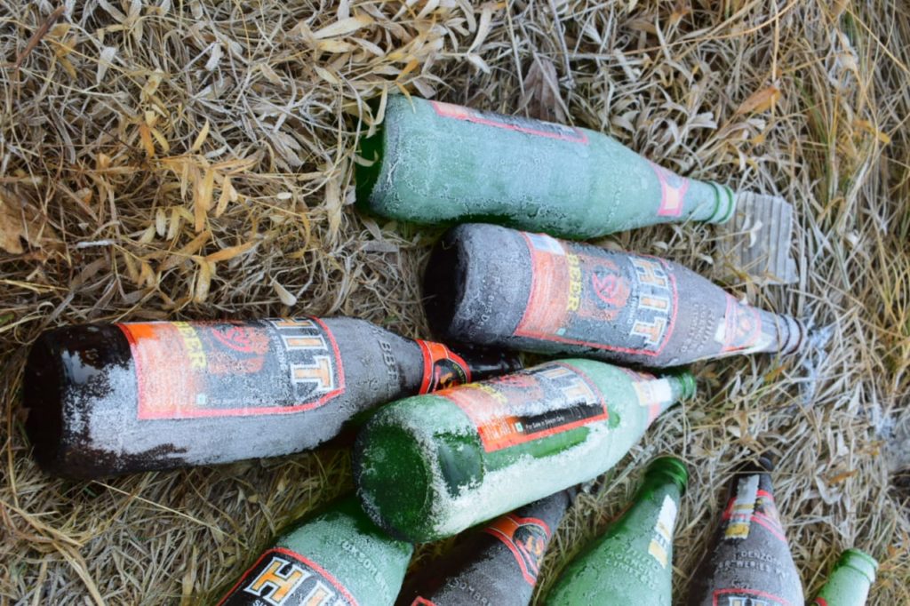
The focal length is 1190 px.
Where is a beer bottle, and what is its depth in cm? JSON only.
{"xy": [218, 386], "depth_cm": 65.0}
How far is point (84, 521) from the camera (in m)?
0.709
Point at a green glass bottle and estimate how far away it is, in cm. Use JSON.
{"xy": [520, 175], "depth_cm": 77.2}
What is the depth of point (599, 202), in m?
0.801
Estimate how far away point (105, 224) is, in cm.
70.0
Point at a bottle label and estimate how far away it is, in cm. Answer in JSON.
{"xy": [233, 367], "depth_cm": 65.9}
